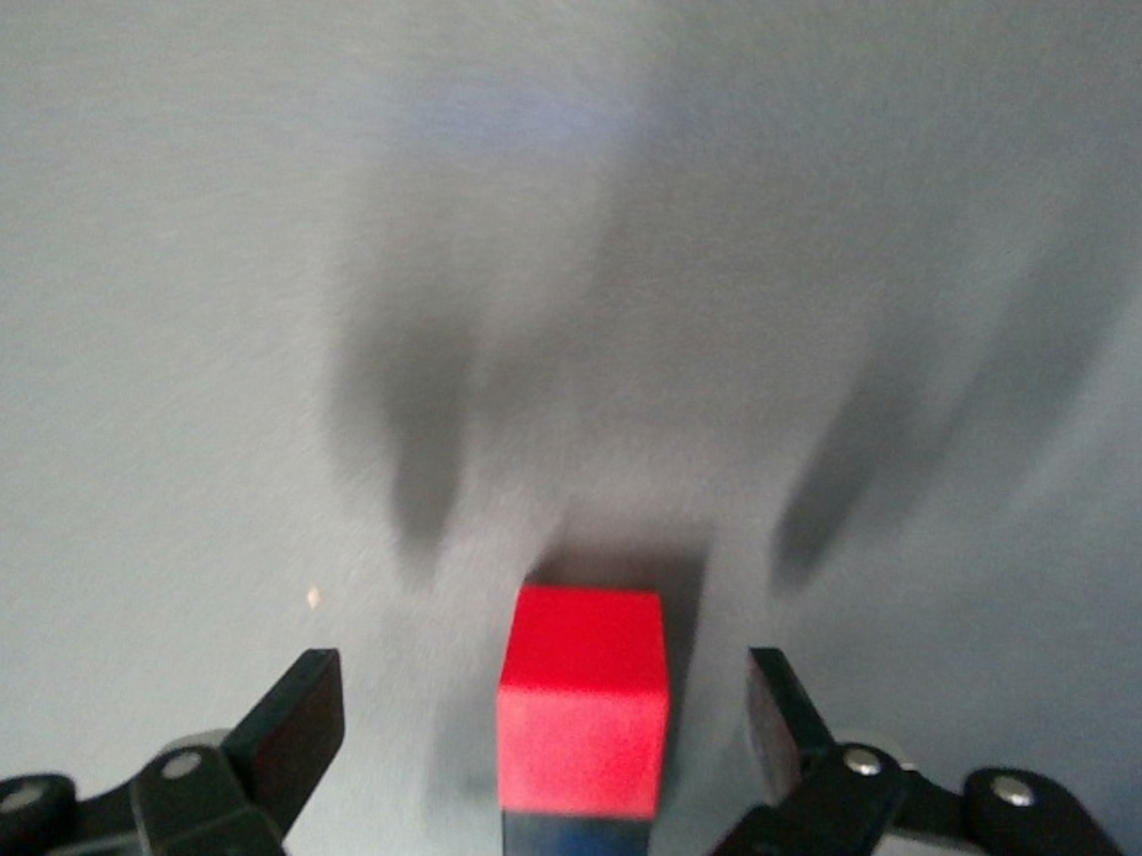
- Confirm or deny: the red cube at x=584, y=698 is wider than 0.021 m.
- yes
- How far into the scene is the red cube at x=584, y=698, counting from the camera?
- 13.6 cm
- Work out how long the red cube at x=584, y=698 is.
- 4.8 cm
